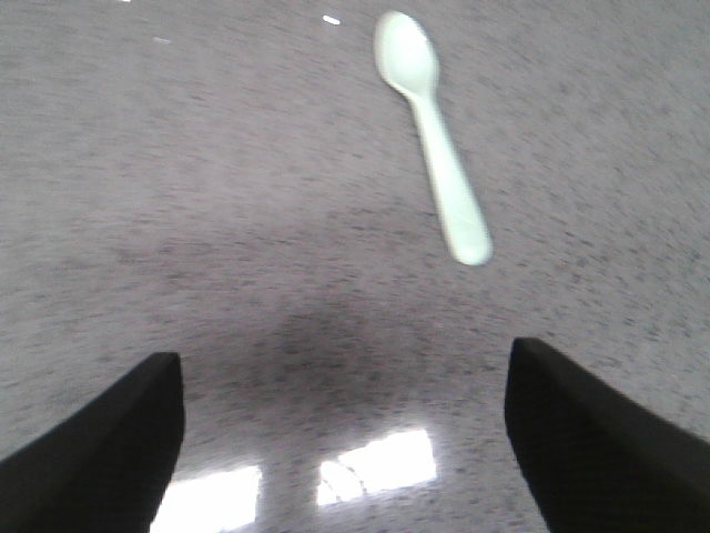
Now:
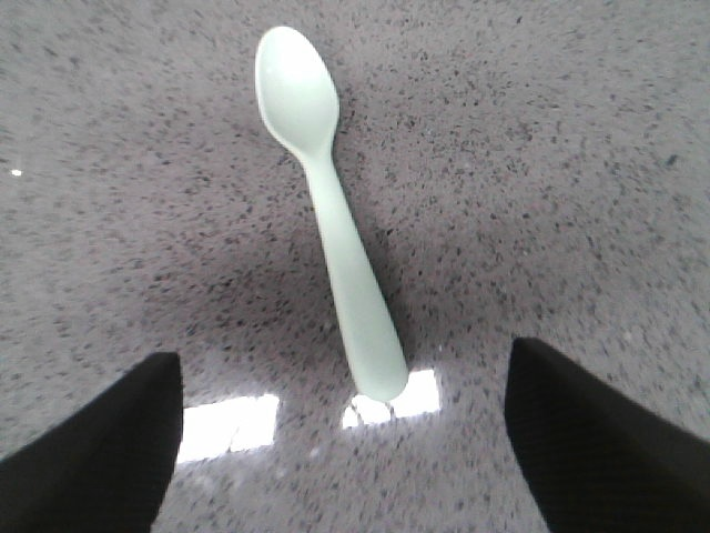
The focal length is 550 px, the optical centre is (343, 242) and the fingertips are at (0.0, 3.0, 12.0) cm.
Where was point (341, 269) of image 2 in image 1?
[444, 171]
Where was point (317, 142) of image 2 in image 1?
[422, 86]
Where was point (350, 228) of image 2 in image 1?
[450, 141]
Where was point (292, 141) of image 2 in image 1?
[402, 85]
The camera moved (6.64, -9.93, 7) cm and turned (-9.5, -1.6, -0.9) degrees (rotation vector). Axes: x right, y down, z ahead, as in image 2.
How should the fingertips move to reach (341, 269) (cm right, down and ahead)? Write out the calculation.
Match in image 1: (444, 171)
Lens distortion: small
Corrected for the turn = (444, 171) rotated by (9.5, 1.6, 0.9) degrees = (466, 76)
Parallax in y = 76 - 269 = -193 px
Pixels from centre = 76 - 242 = -166 px
Depth = (focal length · move down - pixels from centre · move ahead) / parallax = (550 · (-9.93) - (-166) · 7) / (-193) = (-5461.5 - (-1162)) / (-193) = -4299.5 / (-193) = 22.3 cm
Right of the camera = (x - centre x) · depth / focal length = (341 - 343) · 22.3 / 550 = -0.1 cm
Down from the camera = (y - centre y) · depth / focal length = (269 - 242) · 22.3 / 550 = 1.1 cm
Offset = (right, down, depth) - fingertips = (-0.1, 1.1, 22.3) - (0.0, 3.0, 12.0) = (-0.1, -1.9, 10.3) cm
If I closed now, would that point be between the fingertips? no
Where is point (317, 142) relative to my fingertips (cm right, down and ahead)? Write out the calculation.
Match in image 1: (422, 86)
Lens distortion: small
Corrected for the turn = (422, 86) rotated by (9.5, 1.6, 0.9) degrees = (447, -18)
Parallax in y = -18 - 142 = -160 px
Pixels from centre = -18 - 242 = -260 px
Depth = (focal length · move down - pixels from centre · move ahead) / parallax = (550 · (-9.93) - (-260) · 7) / (-160) = (-5461.5 - (-1820)) / (-160) = -3641.5 / (-160) = 22.8 cm
Right of the camera = (x - centre x) · depth / focal length = (317 - 343) · 22.8 / 550 = -1.1 cm
Down from the camera = (y - centre y) · depth / focal length = (142 - 242) · 22.8 / 550 = -4.1 cm
Offset = (right, down, depth) - fingertips = (-1.1, -4.1, 22.8) - (0.0, 3.0, 12.0) = (-1.1, -7.1, 10.8) cm
If I closed now, would that point be between the fingertips? no
